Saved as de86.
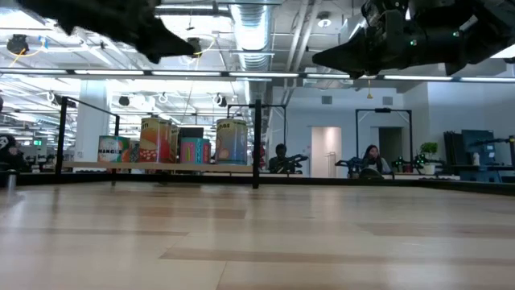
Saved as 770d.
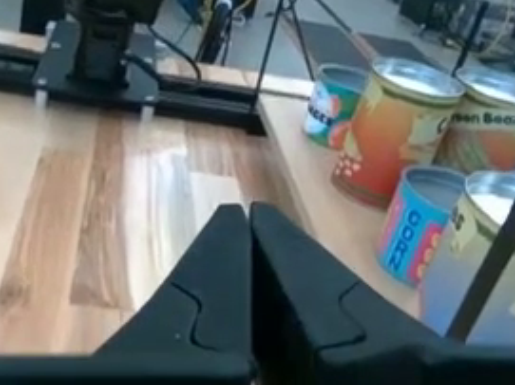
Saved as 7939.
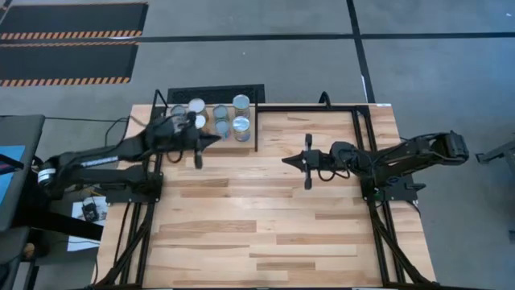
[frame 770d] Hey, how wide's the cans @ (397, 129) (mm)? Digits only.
60

